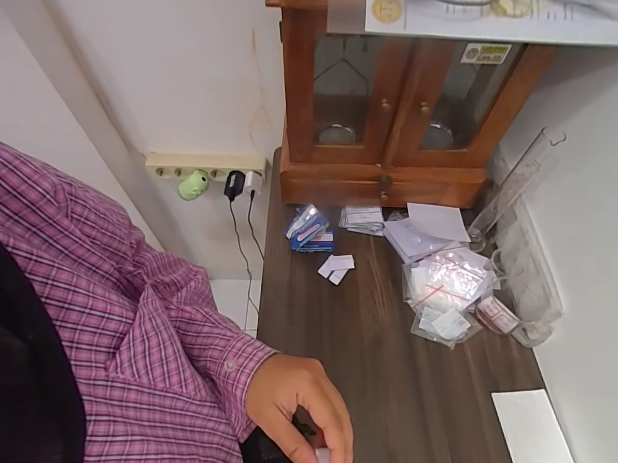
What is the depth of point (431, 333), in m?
0.55
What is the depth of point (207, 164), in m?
0.83
